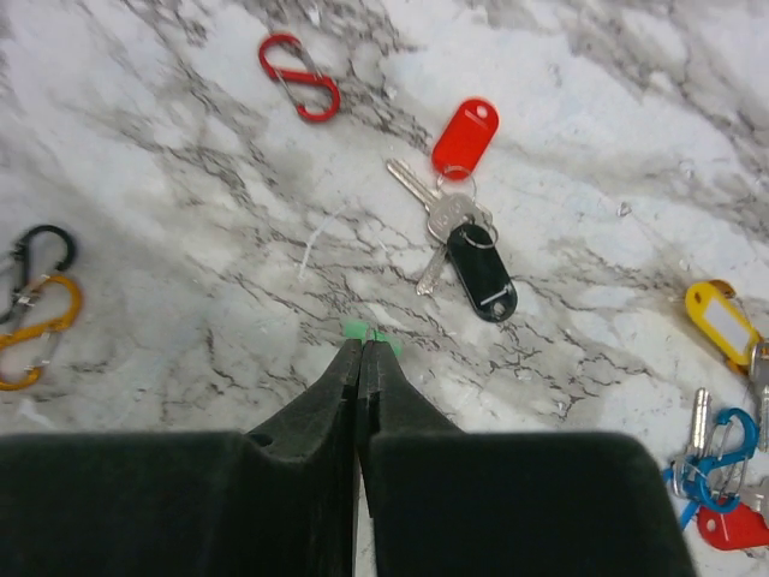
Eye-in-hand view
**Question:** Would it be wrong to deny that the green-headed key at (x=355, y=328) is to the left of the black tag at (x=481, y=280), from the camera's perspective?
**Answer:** Yes

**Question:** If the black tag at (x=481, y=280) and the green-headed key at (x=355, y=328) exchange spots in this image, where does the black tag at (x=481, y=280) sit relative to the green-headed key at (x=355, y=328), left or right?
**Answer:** Left

